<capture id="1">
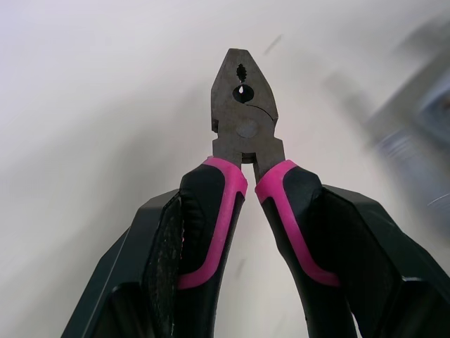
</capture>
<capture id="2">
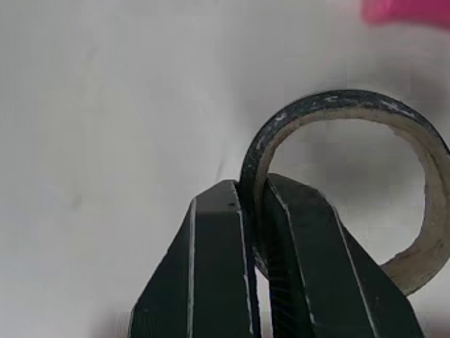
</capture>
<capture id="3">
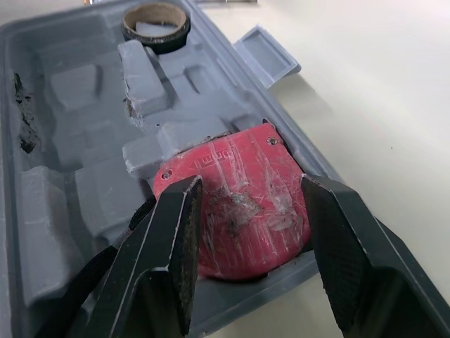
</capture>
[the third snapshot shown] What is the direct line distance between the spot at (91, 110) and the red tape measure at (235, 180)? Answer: My estimate is 8.6 cm.
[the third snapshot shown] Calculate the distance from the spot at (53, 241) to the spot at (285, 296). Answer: Somewhere around 8.3 cm.
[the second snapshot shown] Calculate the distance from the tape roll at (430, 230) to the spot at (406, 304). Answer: Around 4.3 cm.
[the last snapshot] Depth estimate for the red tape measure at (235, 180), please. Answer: Roughly 10.3 cm from the viewpoint.
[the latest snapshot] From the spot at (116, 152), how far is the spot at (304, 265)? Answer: Estimated: 9.0 cm.
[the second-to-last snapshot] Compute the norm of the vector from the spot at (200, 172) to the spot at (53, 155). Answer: Roughly 3.2 cm.
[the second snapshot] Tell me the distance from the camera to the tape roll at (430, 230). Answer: It's 10.4 cm away.
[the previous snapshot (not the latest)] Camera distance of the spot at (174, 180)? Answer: Somewhere near 11.2 cm.
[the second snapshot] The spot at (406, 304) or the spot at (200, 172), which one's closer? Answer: The spot at (406, 304) is nearer.
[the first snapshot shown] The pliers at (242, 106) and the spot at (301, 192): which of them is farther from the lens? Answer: The pliers at (242, 106) are further away.
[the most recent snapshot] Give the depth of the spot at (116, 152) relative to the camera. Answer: It's 12.3 cm away.
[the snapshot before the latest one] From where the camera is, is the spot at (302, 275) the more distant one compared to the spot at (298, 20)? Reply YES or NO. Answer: NO.
